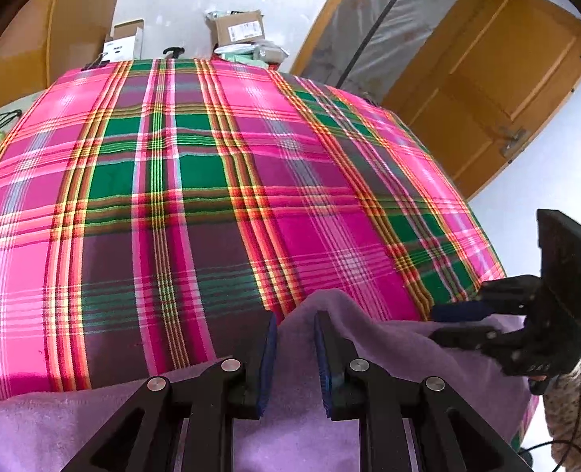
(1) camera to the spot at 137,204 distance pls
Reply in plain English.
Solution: 5.9 inches or so.
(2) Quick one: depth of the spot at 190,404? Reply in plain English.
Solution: 2.3 inches, roughly.
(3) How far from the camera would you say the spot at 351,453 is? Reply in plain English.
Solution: I'd say 3.6 inches.
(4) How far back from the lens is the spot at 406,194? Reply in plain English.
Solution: Maybe 11.7 inches.
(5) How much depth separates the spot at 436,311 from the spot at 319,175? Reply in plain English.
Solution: Roughly 2.5 inches farther from the camera.
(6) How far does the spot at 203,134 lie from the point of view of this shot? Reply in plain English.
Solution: Depth: 8.5 inches.
